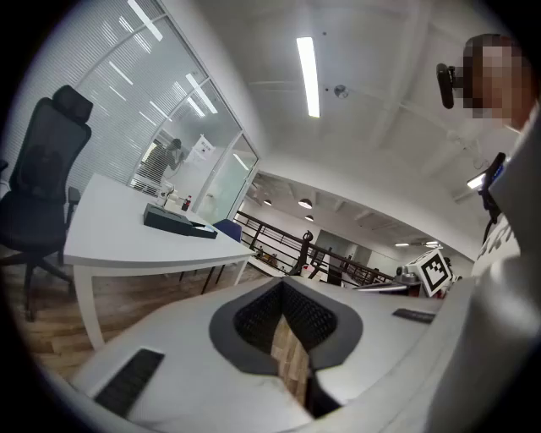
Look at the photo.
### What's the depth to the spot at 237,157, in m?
2.0

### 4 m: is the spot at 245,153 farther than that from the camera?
No

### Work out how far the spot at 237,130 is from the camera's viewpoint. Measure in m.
1.7

